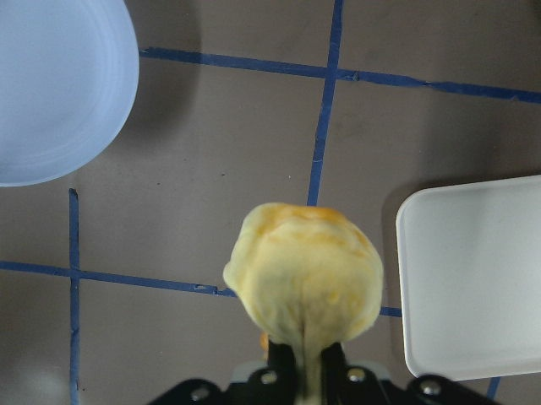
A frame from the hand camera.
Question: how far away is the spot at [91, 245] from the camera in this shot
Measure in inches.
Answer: 16.6 in

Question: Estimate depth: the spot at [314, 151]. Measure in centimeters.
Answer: 39.0 cm

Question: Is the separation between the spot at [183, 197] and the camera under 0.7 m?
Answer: yes

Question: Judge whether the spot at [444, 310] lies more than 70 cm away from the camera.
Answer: no

